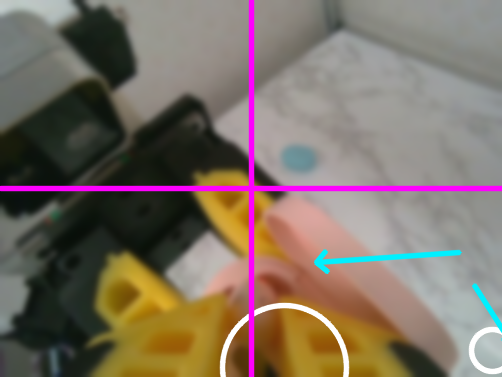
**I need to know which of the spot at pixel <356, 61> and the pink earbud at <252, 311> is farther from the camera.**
spot at pixel <356, 61>

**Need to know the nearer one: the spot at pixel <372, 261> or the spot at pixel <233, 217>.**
spot at pixel <372, 261>

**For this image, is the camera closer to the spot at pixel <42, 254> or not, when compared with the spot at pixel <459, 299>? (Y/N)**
Y

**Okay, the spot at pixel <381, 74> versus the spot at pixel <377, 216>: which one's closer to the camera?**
spot at pixel <377, 216>

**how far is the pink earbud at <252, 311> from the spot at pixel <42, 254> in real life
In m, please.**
0.089

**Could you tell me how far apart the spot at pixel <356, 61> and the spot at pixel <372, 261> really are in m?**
0.659

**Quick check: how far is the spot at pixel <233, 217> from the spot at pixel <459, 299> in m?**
0.363

